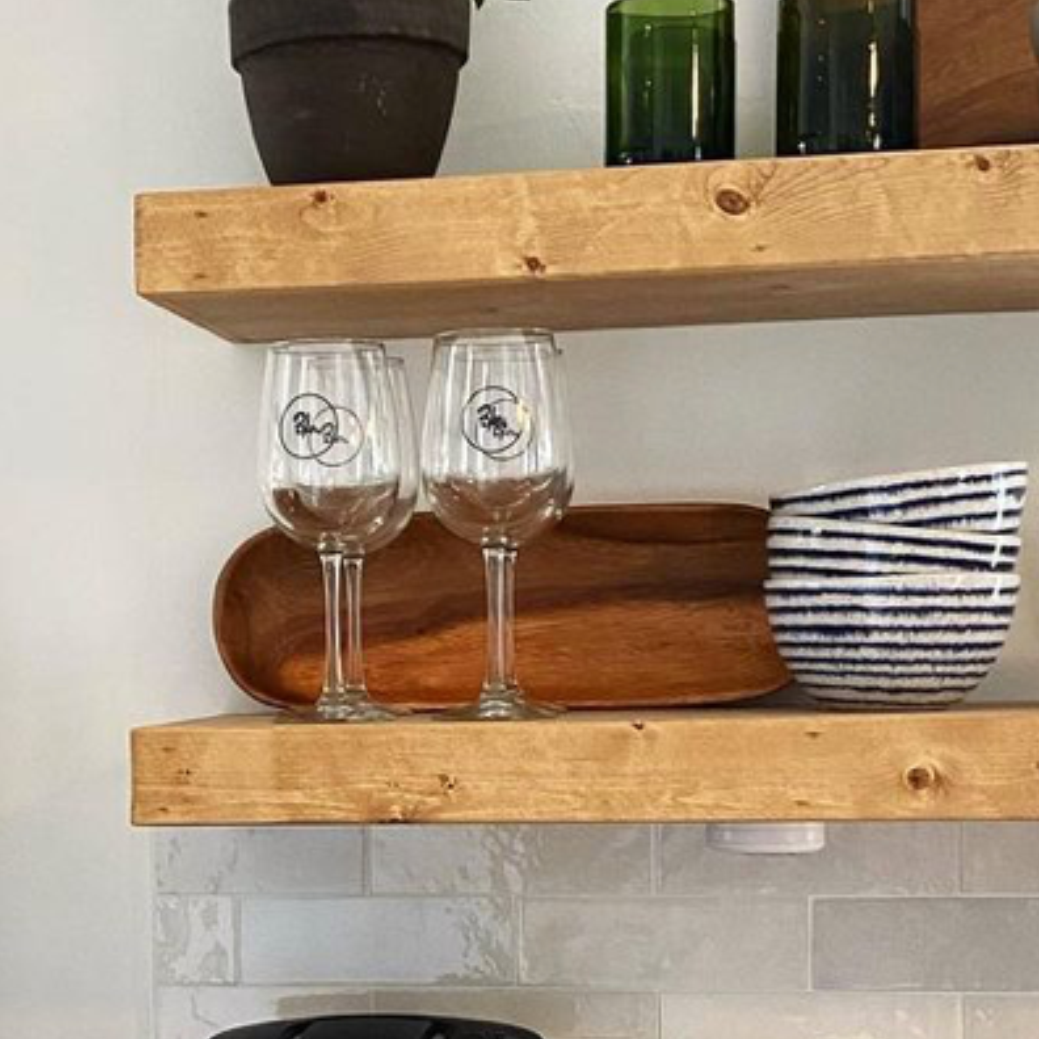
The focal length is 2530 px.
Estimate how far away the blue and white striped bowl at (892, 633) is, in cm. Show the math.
Endpoints: (769, 628), (1013, 628)
Physical size: about 15.2 cm
Size in the image = 1013 - 769 = 244 px
Distance = focal length * physical size / size in the image = 2530 * 15.2 / 244 = 157.6 cm
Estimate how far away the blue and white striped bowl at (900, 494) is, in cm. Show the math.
Endpoints: (769, 516), (1028, 493)
Physical size: about 15.9 cm
Size in the image = sqrt((1028 - 769)^2 + (516 - 493)^2) = 260 px
Distance = focal length * physical size / size in the image = 2530 * 15.9 / 260 = 154.7 cm
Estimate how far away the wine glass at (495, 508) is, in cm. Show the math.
Endpoints: (495, 332), (495, 720)
Physical size: about 24.2 cm
Size in the image = 720 - 332 = 388 px
Distance = focal length * physical size / size in the image = 2530 * 24.2 / 388 = 157.8 cm
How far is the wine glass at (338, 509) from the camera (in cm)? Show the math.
Endpoints: (338, 341), (338, 722)
Physical size: about 23.9 cm
Size in the image = 722 - 341 = 381 px
Distance = focal length * physical size / size in the image = 2530 * 23.9 / 381 = 158.7 cm
